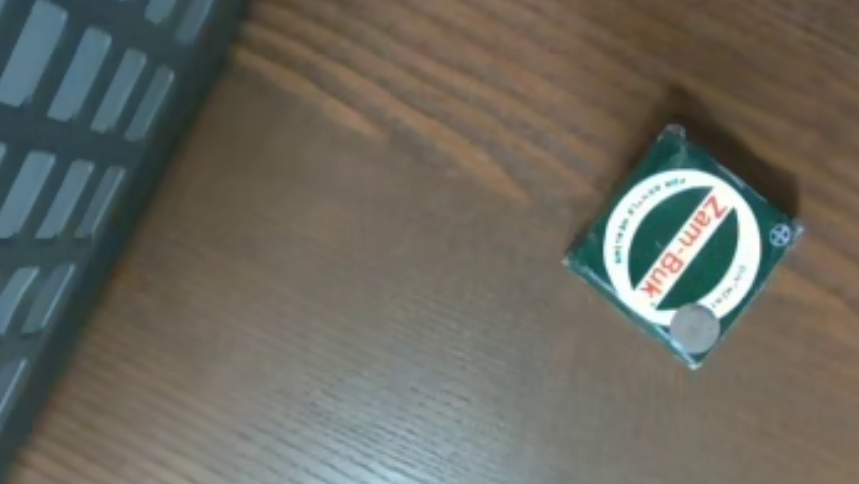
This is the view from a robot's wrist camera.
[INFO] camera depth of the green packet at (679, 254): 11 in.
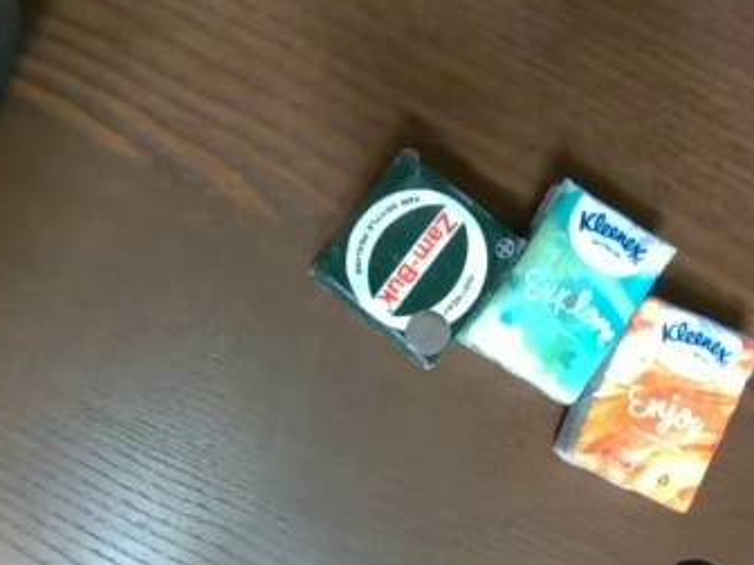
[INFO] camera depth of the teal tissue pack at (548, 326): 11 in.
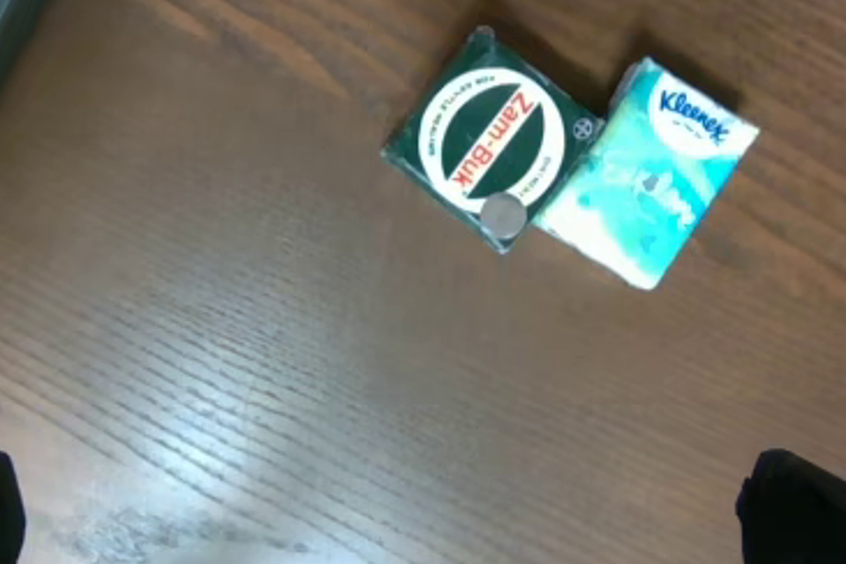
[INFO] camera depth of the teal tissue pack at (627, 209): 11 in.
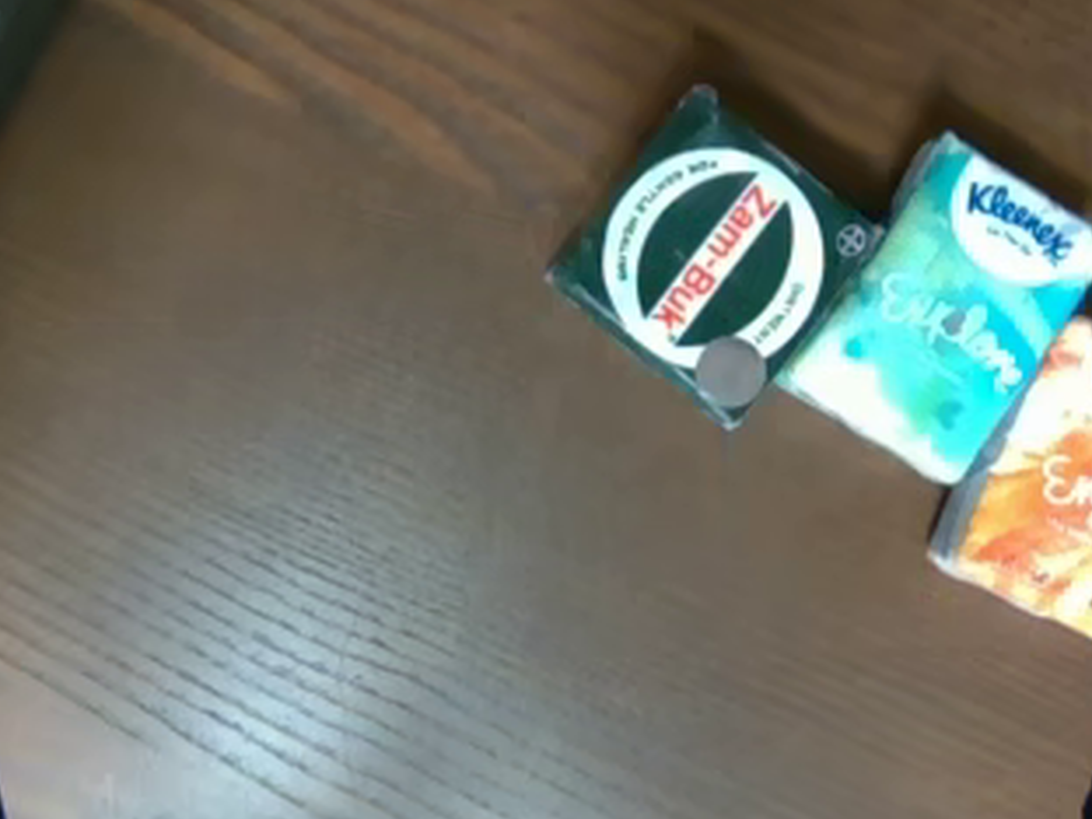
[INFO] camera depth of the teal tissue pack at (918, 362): 11 in.
